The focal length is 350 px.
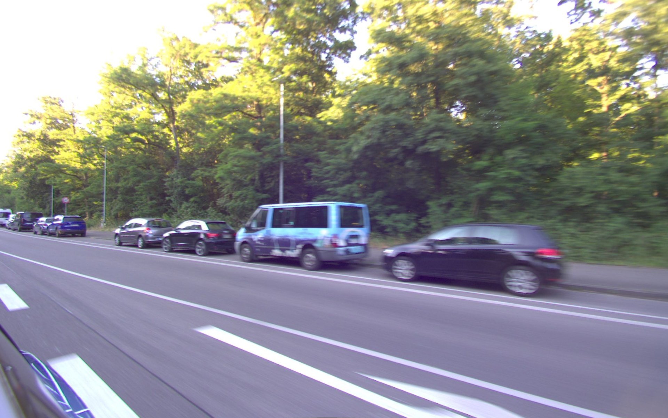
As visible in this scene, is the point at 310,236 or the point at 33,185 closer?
the point at 310,236

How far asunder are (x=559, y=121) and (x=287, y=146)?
1384 cm

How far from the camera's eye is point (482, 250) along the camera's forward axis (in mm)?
7498

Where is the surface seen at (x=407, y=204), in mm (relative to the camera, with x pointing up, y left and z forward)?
(147, -4311, 19083)

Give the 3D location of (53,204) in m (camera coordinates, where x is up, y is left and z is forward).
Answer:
(0.44, 42.90, 54.16)

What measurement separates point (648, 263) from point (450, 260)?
6650 mm

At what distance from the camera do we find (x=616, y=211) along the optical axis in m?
11.9

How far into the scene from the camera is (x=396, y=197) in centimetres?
1798

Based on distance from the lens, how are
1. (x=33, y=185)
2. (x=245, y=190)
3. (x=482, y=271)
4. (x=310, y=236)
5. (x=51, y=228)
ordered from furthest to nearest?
(x=33, y=185) > (x=51, y=228) > (x=245, y=190) > (x=310, y=236) > (x=482, y=271)

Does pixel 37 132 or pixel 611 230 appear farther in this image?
pixel 37 132

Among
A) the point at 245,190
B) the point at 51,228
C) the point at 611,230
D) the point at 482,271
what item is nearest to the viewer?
the point at 482,271

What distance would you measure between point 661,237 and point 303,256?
11.0 m

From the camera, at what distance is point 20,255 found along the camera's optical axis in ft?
45.3

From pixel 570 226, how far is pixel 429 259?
780cm

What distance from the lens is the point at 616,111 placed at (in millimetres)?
12824

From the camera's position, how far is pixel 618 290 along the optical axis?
750 cm

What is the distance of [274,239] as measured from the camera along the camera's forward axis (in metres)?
11.0

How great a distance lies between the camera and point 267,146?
65.3ft

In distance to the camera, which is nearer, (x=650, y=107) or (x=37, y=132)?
(x=650, y=107)

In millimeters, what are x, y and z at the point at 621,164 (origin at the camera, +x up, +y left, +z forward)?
(1448, -10168, 12059)

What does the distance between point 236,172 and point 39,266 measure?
967cm

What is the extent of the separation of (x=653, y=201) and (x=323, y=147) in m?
14.7

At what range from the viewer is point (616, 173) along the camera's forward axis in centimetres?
1139
